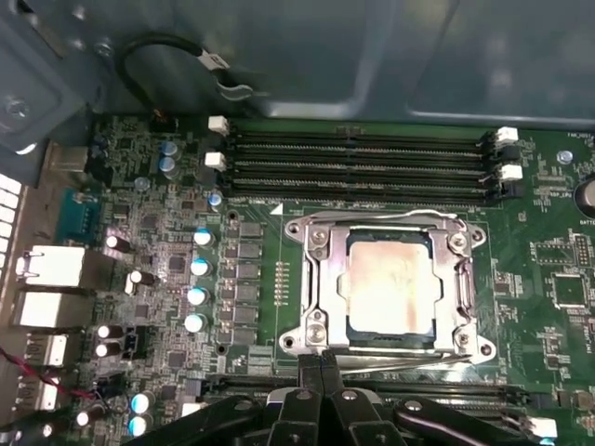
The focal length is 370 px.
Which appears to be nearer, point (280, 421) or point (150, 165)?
point (280, 421)

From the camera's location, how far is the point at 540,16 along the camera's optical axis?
133 mm

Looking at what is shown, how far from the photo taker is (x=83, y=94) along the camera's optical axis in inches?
5.93

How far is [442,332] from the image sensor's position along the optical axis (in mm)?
171

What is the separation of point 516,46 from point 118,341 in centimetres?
21.5

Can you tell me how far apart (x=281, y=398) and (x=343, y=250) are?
85 mm

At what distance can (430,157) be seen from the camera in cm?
19.6

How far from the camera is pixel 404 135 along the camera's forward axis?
0.201 m

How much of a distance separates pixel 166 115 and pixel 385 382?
17.8 centimetres

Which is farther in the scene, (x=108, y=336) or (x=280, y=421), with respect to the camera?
(x=108, y=336)

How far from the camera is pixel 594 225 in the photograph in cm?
19.1

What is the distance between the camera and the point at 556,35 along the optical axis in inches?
5.61

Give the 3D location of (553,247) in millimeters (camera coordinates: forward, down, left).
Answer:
(188, 11, -133)

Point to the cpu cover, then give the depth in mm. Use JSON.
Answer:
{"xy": [457, 278], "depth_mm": 178}

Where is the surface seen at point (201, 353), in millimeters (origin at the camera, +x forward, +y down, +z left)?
(174, 60, 45)

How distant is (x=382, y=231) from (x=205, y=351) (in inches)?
4.08

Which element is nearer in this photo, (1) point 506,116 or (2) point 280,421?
(2) point 280,421

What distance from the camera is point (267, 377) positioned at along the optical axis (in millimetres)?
170
